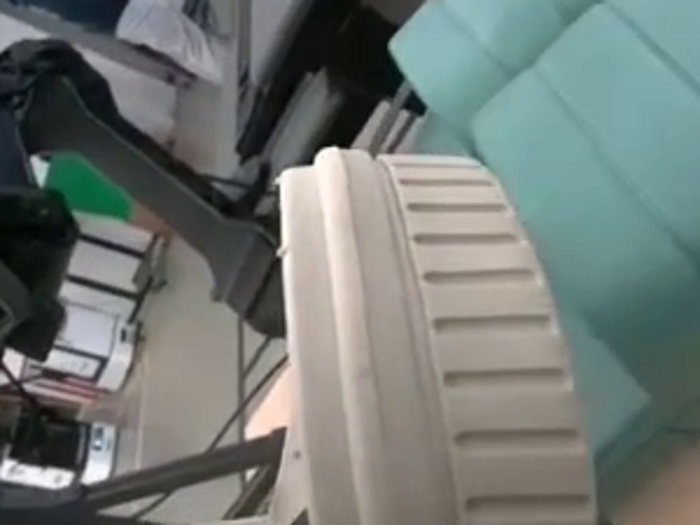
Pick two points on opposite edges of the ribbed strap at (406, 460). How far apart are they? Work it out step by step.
True span: about 2.5 cm
Edge pixels: (313, 473), (579, 438)
Span in pixels = sqrt((579 - 313)^2 + (473 - 438)^2) = 268 px
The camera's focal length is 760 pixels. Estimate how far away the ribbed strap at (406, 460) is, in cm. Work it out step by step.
Distance = focal length * true span / span in pixels = 760 * 2.5 / 268 = 7.1 cm
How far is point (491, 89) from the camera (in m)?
0.225
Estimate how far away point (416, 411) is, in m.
0.068
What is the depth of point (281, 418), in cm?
87.0
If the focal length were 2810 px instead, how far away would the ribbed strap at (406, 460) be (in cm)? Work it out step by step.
Distance = focal length * true span / span in pixels = 2810 * 2.5 / 268 = 26.2 cm
